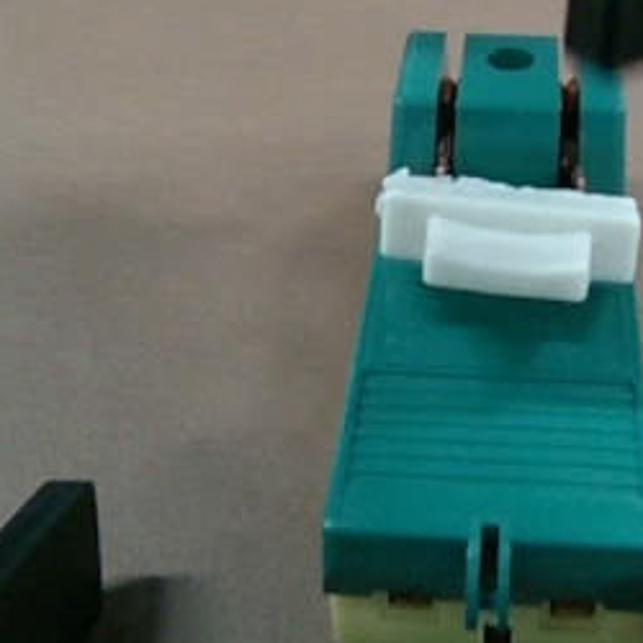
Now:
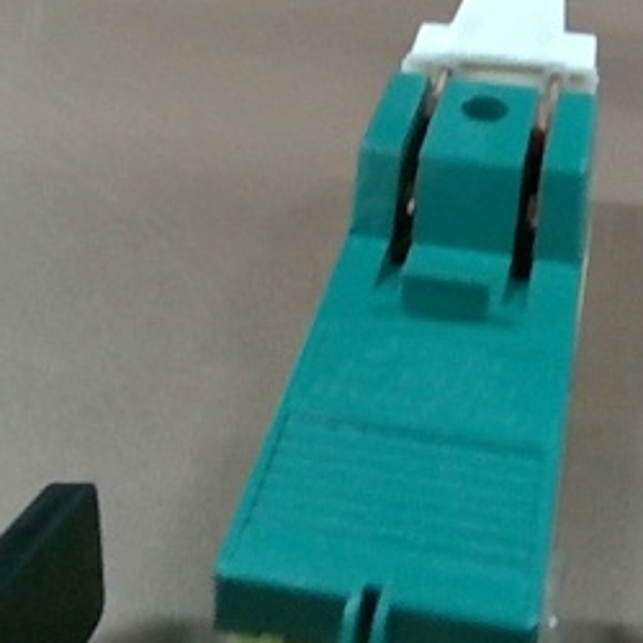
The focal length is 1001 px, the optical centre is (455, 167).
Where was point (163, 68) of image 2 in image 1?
[140, 66]
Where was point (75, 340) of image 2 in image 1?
[102, 337]
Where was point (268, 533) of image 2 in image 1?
[372, 486]
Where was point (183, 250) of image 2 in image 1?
[197, 239]
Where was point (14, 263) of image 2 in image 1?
[21, 268]
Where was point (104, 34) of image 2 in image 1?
[71, 38]
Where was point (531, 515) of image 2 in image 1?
[633, 439]
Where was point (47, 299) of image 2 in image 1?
[63, 300]
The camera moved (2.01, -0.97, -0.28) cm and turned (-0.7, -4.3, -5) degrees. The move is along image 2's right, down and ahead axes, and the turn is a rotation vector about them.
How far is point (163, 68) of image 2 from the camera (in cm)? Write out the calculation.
Same point in image 1: (140, 66)
Lens distortion: small
With the camera's turn undone = (140, 66) rotated by (0.7, 4.3, 5) degrees = (231, 32)
Parallax in x = 231 - 163 = 68 px
Pixels from centre = 231 - 455 = -224 px
Depth = (focal length * move right - pixels from centre * move ahead) / parallax = (1001 * 2.01 - (-224) * (-0.28)) / 68 = (2012.01 - 62.72) / 68 = 1949.29 / 68 = 28.7 cm
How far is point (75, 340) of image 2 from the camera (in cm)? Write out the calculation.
Same point in image 1: (102, 337)
Lens distortion: small
With the camera's turn undone = (102, 337) rotated by (0.7, 4.3, 5) degrees = (172, 293)
Parallax in x = 172 - 75 = 97 px
Pixels from centre = 172 - 455 = -283 px
Depth = (focal length * move right - pixels from centre * move ahead) / parallax = (1001 * 2.01 - (-283) * (-0.28)) / 97 = (2012.01 - 79.24) / 97 = 1932.77 / 97 = 19.9 cm
